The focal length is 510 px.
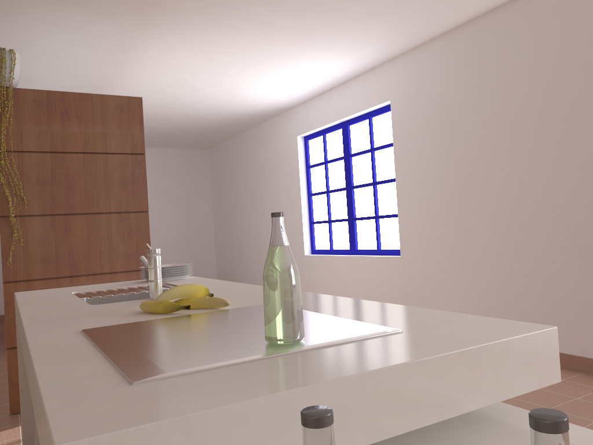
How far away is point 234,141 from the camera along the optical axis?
783 centimetres

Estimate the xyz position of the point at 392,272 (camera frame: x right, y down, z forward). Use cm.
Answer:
(89, 47, 479)

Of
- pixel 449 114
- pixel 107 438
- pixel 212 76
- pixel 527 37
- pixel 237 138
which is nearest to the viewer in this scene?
pixel 107 438

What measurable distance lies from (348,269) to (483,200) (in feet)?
6.20

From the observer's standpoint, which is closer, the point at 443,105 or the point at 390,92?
the point at 443,105

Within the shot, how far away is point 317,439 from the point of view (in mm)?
338

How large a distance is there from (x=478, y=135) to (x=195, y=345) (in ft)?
11.2

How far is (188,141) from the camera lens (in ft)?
26.0

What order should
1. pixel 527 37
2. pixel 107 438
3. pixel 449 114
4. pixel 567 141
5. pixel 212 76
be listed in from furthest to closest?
1. pixel 212 76
2. pixel 449 114
3. pixel 527 37
4. pixel 567 141
5. pixel 107 438

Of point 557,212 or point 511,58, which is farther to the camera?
point 511,58

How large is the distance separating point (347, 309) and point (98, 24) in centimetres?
311

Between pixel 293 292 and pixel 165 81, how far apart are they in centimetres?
444

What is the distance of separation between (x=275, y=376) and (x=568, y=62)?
3291 mm

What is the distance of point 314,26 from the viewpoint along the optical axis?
149 inches

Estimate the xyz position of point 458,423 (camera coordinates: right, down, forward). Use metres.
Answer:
(0.28, 0.35, 0.90)

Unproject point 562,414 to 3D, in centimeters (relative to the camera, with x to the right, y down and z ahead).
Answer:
(16, 12, 32)

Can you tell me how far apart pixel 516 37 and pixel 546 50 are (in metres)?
0.27

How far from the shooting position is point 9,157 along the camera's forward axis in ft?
10.4

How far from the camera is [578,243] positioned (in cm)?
323

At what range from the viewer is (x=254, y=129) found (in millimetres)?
7207

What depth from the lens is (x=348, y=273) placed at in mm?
5399

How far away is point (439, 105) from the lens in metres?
4.18

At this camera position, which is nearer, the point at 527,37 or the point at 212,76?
the point at 527,37
